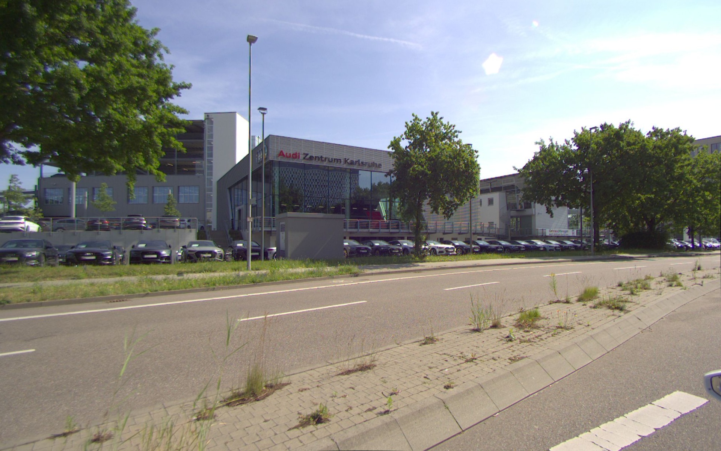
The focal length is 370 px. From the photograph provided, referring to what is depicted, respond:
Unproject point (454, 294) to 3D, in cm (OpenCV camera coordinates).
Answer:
(226, 156, 912)

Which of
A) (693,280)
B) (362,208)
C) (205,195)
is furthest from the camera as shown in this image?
(205,195)

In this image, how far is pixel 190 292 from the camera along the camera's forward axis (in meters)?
10.7

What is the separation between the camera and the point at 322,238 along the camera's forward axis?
22.6 metres

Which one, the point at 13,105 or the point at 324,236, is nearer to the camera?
the point at 13,105

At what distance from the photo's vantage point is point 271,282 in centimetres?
1293

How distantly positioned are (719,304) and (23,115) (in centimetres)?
1927

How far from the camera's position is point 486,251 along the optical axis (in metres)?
26.1

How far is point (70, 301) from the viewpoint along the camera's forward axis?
30.4ft

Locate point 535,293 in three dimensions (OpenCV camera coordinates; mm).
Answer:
(4156, 1522, 8933)

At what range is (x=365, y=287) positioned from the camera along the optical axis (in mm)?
10797

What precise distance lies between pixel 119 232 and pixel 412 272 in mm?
27177

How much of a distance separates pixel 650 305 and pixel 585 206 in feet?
108

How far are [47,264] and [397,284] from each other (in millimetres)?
14440

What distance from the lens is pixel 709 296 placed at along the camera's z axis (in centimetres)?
858

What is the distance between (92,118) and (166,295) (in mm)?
6988

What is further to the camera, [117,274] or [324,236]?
[324,236]

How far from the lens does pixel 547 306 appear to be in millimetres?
6369

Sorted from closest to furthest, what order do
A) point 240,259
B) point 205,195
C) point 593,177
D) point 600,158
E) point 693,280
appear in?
point 693,280, point 240,259, point 600,158, point 593,177, point 205,195

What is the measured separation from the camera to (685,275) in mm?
10910

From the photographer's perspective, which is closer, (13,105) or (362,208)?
(13,105)

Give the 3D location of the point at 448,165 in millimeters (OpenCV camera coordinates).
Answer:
(4648, -3256, 20126)

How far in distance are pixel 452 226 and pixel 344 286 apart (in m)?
40.6
